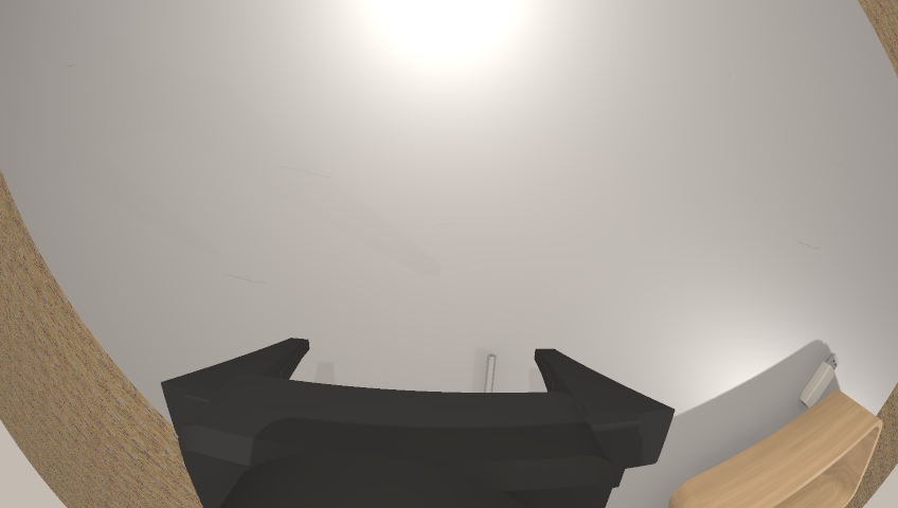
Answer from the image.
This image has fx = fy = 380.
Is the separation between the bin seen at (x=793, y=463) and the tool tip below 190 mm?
nope
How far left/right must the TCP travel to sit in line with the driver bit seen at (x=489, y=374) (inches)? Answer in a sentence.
The horizontal offset in the image from the tool tip to the driver bit seen at (x=489, y=374) is 1.2 in to the right.
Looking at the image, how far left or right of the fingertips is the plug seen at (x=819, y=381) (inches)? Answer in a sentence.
The arm's lateral step to align the jaws with the plug seen at (x=819, y=381) is 10.6 in to the right.
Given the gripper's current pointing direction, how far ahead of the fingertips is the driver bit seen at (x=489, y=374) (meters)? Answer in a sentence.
Along the tool axis, the driver bit seen at (x=489, y=374) sits beyond the tool tip by 0.023 m.
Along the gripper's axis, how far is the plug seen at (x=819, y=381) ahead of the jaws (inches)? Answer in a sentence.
The fingertips would draw level with the plug seen at (x=819, y=381) after a forward move of 0.4 in.
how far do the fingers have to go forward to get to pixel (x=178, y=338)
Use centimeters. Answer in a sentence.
The gripper's remaining advance to be level with pixel (x=178, y=338) is 3.3 cm.
